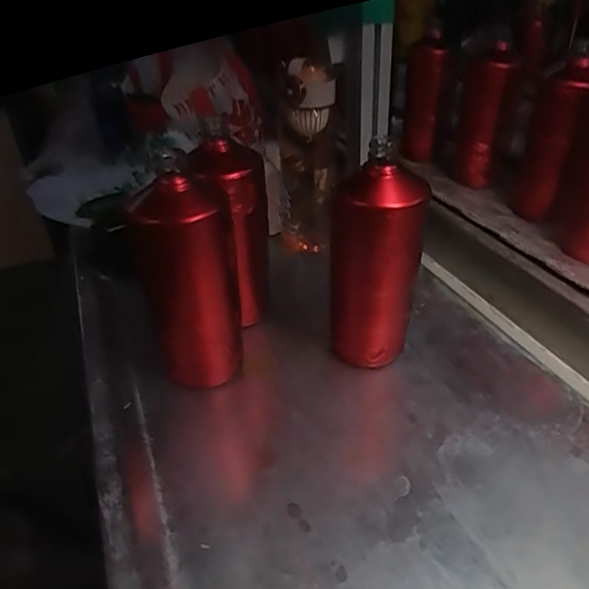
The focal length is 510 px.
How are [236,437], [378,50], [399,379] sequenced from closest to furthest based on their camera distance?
[236,437] → [399,379] → [378,50]

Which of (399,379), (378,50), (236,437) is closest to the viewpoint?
(236,437)

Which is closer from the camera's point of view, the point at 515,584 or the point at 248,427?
the point at 515,584

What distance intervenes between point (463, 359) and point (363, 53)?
0.419 m

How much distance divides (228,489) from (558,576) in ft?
0.796

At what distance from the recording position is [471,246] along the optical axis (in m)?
0.699

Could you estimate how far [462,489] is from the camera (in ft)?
1.312

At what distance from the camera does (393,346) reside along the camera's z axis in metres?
0.517

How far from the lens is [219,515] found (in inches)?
15.21

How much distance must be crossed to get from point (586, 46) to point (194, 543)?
70.7 cm

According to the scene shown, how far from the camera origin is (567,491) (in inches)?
15.63

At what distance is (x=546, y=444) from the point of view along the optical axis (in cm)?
43.3

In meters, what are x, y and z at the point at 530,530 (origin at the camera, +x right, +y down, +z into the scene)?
(0.172, 0.172, 0.370)

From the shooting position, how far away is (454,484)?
403 millimetres

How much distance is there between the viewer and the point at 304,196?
29.51 inches

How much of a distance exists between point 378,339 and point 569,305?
8.81 inches

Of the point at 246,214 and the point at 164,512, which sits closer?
the point at 164,512

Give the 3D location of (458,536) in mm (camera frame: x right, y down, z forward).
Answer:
(118, 175, 366)

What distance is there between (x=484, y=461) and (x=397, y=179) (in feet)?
0.815

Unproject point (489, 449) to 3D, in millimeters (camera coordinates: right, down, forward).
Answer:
(166, 132, 430)

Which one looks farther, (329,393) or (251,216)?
(251,216)

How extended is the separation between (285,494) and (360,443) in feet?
0.265

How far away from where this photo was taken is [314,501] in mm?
389
